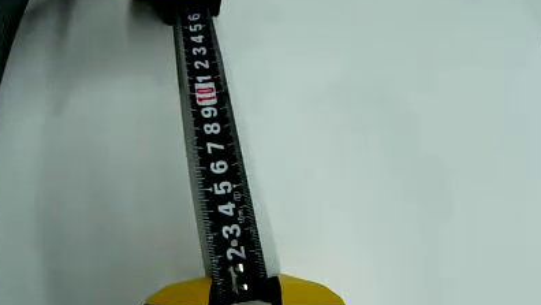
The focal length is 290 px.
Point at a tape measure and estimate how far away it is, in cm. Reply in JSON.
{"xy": [219, 181], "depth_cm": 11.9}
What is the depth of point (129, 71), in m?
0.16
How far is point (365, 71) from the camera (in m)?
0.16
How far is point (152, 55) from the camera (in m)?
0.17
